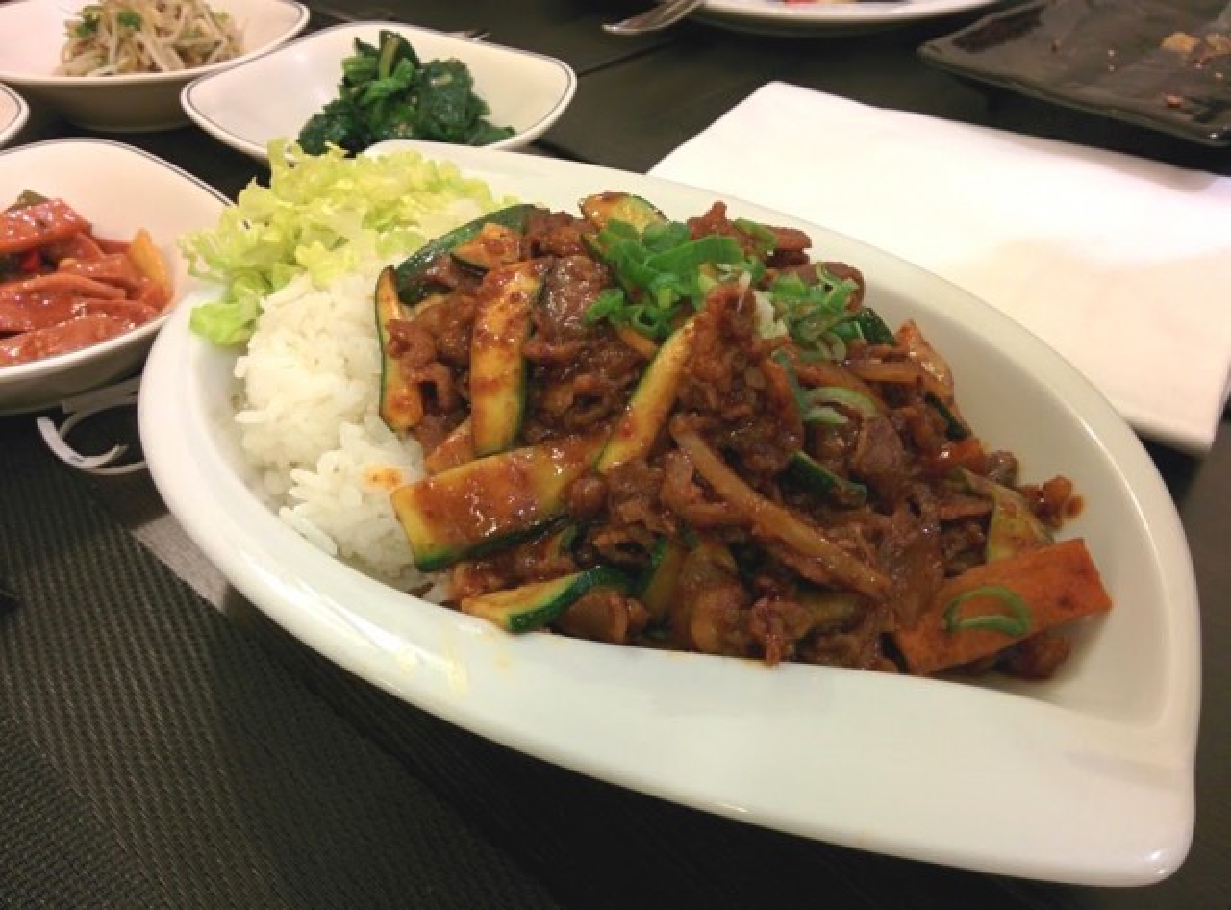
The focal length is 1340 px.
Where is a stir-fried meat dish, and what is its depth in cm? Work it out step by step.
Location: (706, 453)
Opposite edges: (377, 320), (1105, 608)
Apparent size = sqrt((1105 - 377)^2 + (608 - 320)^2) = 783 px
Actual size ≈ 18.8 cm
Distance from the camera = focal length * actual size / apparent size = 1340 * 18.8 / 783 = 32.2 cm
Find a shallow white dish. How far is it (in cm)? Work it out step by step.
Location: (787, 720)
Opposite edges: (156, 481), (1195, 712)
Apparent size = sqrt((1195 - 156)^2 + (712 - 481)^2) = 1064 px
Actual size ≈ 22.4 cm
Distance from the camera = focal length * actual size / apparent size = 1340 * 22.4 / 1064 = 28.2 cm
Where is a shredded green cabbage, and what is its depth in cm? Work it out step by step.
Location: (322, 226)
Opposite edges: (191, 272), (476, 179)
Apparent size = sqrt((476 - 191)^2 + (272 - 179)^2) = 300 px
Actual size ≈ 8.9 cm
Distance from the camera = focal length * actual size / apparent size = 1340 * 8.9 / 300 = 39.8 cm
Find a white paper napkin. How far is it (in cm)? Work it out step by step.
Location: (1014, 233)
Opposite edges: (731, 112), (1228, 331)
Apparent size = sqrt((1228 - 731)^2 + (331 - 112)^2) = 543 px
Actual size ≈ 18.1 cm
Distance from the camera = focal length * actual size / apparent size = 1340 * 18.1 / 543 = 44.7 cm
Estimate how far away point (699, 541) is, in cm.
31.0
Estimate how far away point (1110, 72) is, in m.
0.536
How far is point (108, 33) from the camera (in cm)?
57.0
